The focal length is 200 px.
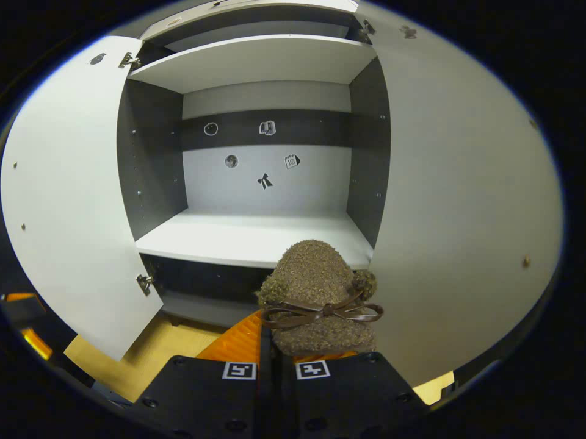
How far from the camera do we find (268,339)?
89 millimetres

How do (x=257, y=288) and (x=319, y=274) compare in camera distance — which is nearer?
(x=319, y=274)

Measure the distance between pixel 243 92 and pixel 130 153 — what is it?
35.7 cm

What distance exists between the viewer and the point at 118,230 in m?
0.256

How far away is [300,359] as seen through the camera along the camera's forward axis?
0.075 metres

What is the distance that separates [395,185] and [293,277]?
199 millimetres

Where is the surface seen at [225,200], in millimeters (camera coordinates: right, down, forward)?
(-204, -68, 565)

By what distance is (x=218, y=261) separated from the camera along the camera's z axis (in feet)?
1.020

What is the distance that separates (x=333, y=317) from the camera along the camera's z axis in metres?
0.099

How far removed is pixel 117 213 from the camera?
0.836 feet

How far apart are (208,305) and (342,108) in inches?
26.57

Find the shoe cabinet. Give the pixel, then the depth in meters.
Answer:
(265, 183), 0.541 meters

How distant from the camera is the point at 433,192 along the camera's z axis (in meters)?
0.160

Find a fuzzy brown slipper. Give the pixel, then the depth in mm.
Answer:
[317,292], 121 mm

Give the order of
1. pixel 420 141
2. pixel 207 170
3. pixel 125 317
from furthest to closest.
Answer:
pixel 207 170, pixel 125 317, pixel 420 141

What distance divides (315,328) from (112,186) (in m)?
0.398

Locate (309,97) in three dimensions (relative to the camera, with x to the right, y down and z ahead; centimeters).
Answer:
(5.7, -38.2, 43.5)

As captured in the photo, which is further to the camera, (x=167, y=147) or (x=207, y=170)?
(x=207, y=170)

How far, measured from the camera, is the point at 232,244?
0.358m
